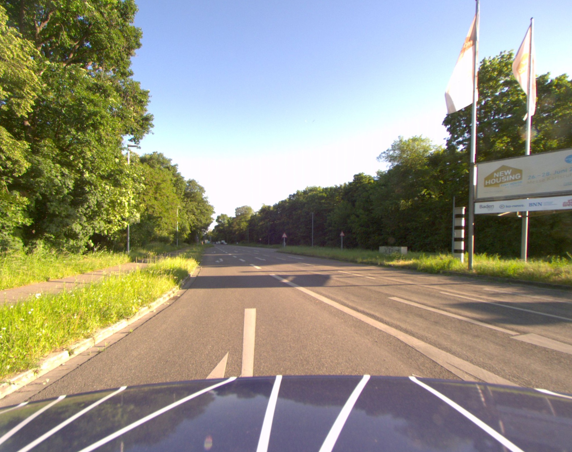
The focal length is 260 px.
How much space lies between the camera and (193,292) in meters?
8.88

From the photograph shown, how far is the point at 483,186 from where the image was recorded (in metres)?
10.9

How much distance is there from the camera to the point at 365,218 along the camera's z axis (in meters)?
44.2

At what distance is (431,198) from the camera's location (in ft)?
115

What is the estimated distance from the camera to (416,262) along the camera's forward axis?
1328cm

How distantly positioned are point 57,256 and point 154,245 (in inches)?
981

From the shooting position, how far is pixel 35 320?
4134 mm

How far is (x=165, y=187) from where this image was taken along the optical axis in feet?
146

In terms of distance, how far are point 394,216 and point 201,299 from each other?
3336 centimetres

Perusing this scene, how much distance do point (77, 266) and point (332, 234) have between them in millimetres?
52335

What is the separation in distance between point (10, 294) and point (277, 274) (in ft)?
31.4

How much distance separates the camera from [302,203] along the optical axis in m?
72.6

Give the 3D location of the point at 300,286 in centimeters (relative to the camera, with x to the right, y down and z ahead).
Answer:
(54, 224, 945)

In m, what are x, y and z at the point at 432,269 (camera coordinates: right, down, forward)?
(6.75, 2.01, 11.97)

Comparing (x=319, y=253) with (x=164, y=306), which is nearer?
(x=164, y=306)

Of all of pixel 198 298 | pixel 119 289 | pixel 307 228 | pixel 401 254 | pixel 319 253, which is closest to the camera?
pixel 119 289

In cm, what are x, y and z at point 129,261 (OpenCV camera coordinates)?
(-1059, 241, 1710)

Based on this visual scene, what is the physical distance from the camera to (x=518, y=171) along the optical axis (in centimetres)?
1018

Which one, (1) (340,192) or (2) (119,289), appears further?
(1) (340,192)

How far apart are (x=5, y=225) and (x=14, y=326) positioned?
376 inches

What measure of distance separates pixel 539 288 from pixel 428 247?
2652 centimetres

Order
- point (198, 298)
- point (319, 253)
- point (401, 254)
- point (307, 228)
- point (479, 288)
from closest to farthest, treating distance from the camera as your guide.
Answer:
point (198, 298) < point (479, 288) < point (401, 254) < point (319, 253) < point (307, 228)

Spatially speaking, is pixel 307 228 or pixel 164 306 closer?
pixel 164 306
